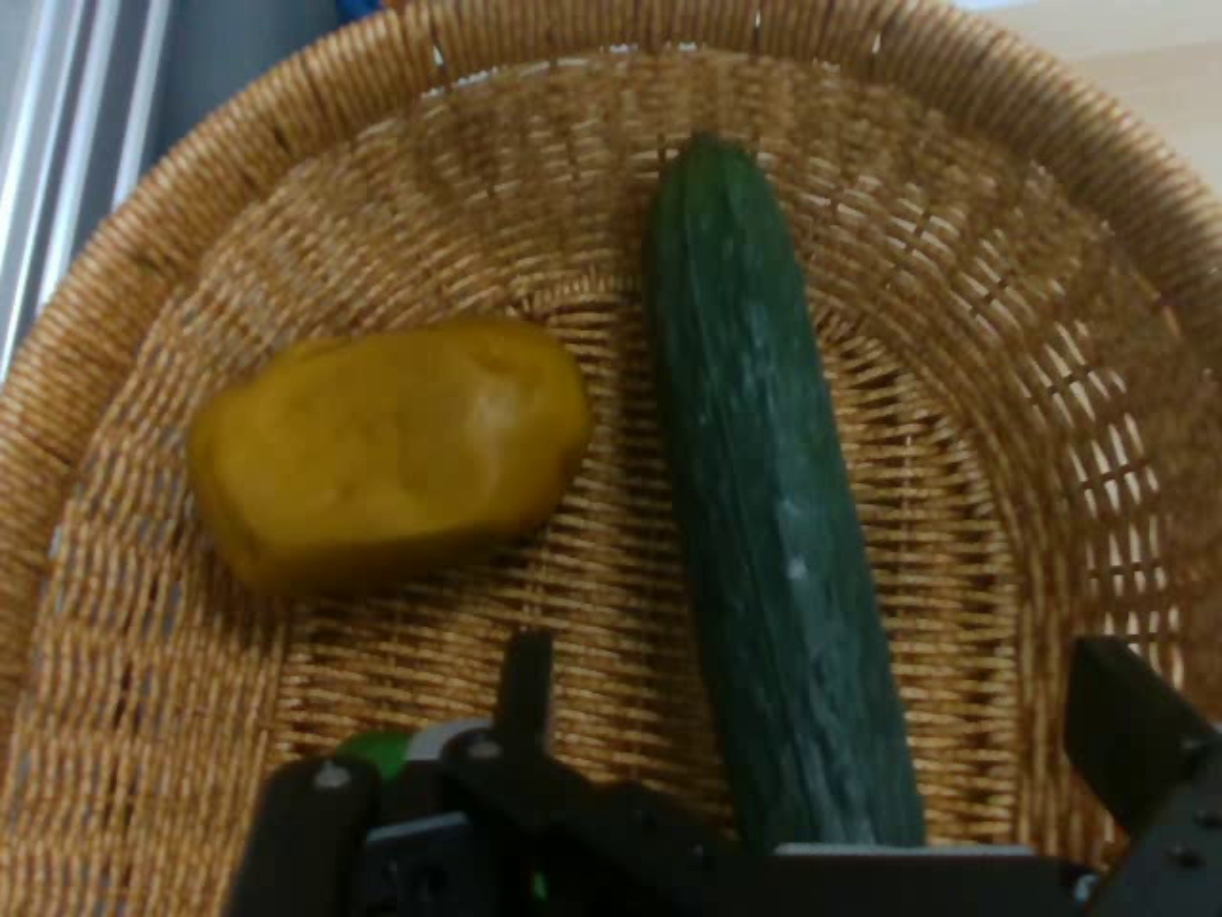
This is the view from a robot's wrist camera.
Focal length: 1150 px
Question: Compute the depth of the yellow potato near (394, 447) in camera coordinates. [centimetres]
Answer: Estimated at 24.6 cm.

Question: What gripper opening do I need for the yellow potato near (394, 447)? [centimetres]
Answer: Somewhere near 5.4 cm.

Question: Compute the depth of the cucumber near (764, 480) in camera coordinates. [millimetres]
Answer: I'd estimate 233 mm.

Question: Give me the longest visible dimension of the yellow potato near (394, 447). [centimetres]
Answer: Estimated 8.9 cm.

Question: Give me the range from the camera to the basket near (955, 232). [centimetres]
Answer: 25.6 cm.

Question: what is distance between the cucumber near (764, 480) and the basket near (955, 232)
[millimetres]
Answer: Approximately 74 mm.

